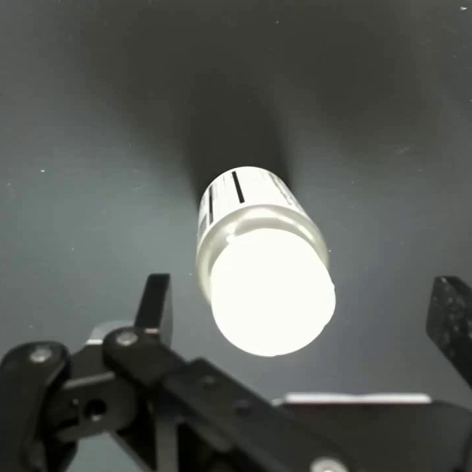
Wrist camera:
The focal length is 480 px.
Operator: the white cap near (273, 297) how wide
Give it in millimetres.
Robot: roughly 40 mm
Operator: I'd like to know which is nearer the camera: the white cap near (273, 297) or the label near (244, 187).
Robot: Closer: the white cap
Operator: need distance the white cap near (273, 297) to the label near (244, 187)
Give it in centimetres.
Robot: They're about 6.5 cm apart.
